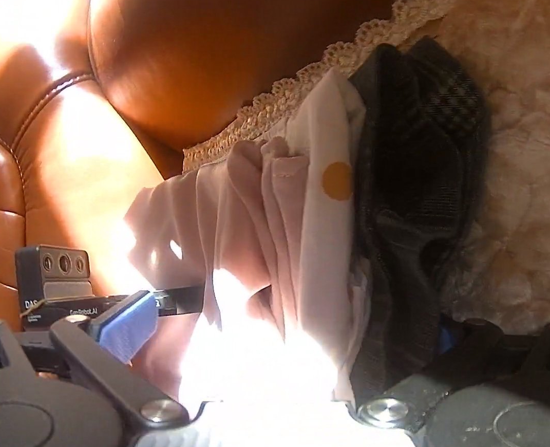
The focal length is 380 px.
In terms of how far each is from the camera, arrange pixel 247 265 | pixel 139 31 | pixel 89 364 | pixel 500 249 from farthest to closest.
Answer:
pixel 139 31 > pixel 247 265 > pixel 500 249 > pixel 89 364

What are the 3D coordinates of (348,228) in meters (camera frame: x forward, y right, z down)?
(0.135, 0.026, 0.002)

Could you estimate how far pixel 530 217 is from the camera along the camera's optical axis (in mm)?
106

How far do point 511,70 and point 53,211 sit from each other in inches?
21.15

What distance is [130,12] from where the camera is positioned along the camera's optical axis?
1.038ft

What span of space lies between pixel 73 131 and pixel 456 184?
0.52 m

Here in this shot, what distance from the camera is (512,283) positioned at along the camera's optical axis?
0.11 m

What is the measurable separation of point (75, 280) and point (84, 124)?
261 mm

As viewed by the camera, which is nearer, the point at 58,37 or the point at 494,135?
the point at 494,135

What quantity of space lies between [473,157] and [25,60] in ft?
2.11

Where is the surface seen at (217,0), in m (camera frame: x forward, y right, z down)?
(0.237, -0.041, -0.159)

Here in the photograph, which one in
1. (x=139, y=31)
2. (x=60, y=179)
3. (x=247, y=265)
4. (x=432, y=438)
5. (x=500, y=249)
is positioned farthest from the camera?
(x=60, y=179)

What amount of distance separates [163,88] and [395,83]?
29.8cm

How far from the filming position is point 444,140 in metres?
0.13

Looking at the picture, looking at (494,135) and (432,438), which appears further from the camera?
(494,135)

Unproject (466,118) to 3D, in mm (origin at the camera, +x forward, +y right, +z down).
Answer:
(123, 70, -38)

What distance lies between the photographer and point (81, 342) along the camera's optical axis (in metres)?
0.08

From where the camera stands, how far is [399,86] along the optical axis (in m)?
0.14

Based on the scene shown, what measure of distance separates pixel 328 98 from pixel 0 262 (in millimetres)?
563

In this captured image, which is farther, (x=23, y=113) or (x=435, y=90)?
(x=23, y=113)

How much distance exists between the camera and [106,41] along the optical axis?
1.311ft

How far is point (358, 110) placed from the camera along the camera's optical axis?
0.14 metres

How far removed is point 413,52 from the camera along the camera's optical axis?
0.465 feet
